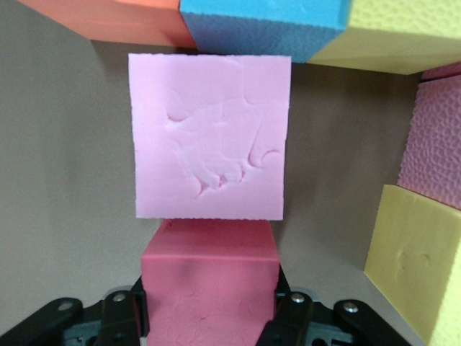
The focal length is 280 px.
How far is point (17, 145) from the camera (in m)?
0.166
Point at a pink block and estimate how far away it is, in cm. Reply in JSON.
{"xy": [210, 113], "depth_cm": 10.3}
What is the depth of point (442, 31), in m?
0.095
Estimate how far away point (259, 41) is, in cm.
12.2
